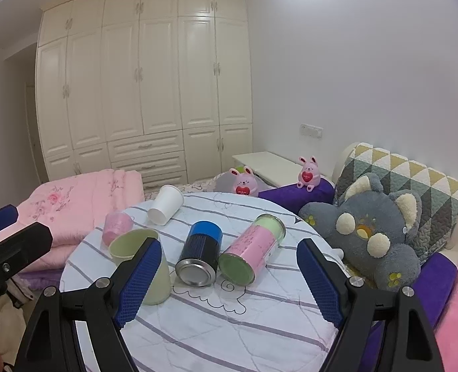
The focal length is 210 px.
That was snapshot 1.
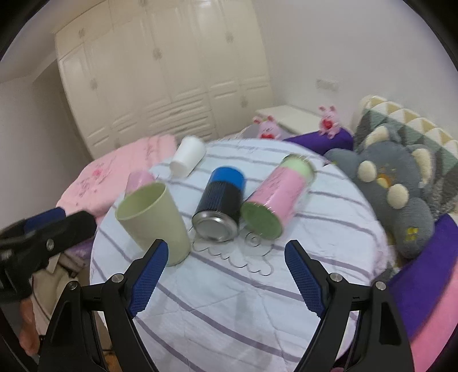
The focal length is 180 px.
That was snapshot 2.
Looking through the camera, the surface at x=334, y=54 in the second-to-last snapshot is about 39 inches away.
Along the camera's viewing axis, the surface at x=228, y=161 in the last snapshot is 17 inches out.
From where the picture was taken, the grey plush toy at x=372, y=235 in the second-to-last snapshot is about 24 inches away.
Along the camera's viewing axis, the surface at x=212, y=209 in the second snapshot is 9 inches out.
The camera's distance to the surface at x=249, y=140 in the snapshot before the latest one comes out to 90 inches.
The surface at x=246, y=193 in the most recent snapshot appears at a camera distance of 13 inches.
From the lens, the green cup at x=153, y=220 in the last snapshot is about 7 inches away.
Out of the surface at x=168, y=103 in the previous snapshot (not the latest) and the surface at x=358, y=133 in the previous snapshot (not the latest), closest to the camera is the surface at x=358, y=133 in the previous snapshot (not the latest).
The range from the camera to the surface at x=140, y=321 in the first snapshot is 9 inches.
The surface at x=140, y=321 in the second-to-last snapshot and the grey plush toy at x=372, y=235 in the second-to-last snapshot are 30 inches apart.
